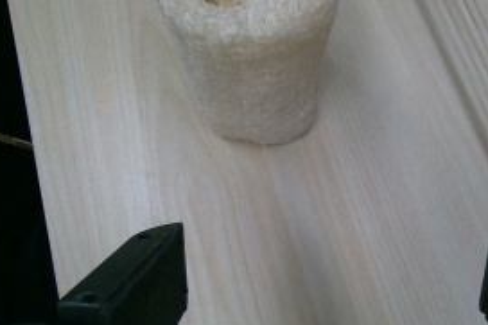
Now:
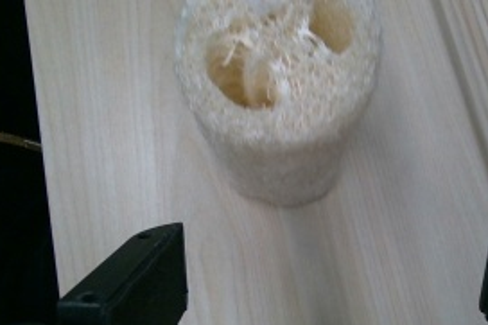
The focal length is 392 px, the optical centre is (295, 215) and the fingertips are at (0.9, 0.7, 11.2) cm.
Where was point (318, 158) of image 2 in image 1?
[295, 75]
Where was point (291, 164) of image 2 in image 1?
[268, 78]
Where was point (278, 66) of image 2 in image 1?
out of view
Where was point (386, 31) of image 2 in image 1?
out of view
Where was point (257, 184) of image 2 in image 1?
[238, 115]
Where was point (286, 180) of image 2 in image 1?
[266, 106]
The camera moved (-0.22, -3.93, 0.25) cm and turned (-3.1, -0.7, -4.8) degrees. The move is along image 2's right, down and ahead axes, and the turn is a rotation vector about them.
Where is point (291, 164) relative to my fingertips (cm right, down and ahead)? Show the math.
Match in image 1: (268, 78)
Lens distortion: small
Without the rotation = (268, 78) rotated by (3.1, 0.7, 4.8) degrees = (285, 52)
Parallax in y = 52 - 164 = -112 px
Pixels from centre = 52 - 215 = -163 px
Depth = (focal length * move down - pixels from centre * move ahead) / parallax = (392 * (-3.93) - (-163) * 0.25) / (-112) = (-1540.56 - (-40.75)) / (-112) = -1499.81 / (-112) = 13.4 cm
Right of the camera = (x - centre x) * depth / focal length = (291 - 295) * 13.4 / 392 = -0.1 cm
Down from the camera = (y - centre y) * depth / focal length = (164 - 215) * 13.4 / 392 = -1.7 cm
From the fingertips = (right, down, depth) - fingertips = (-0.1, -1.7, 13.4) - (0.9, 0.7, 11.2) = (-1.0, -2.4, 2.2) cm
Between the fingers? no
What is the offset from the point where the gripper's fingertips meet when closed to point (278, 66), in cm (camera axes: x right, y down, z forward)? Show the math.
Match in image 1: out of view, so can't triangulate
Estimated depth ≈ 11.1 cm
Right of the camera = (x - centre x) * depth / focal length = (278 - 295) * 11.1 / 392 = -0.5 cm
Down from the camera = (y - centre y) * depth / focal length = (66 - 215) * 11.1 / 392 = -4.2 cm
From the fingertips = (right, down, depth) - fingertips = (-0.5, -4.2, 11.1) - (0.9, 0.7, 11.2) = (-1.4, -4.9, -0.1) cm
Between the fingers? no
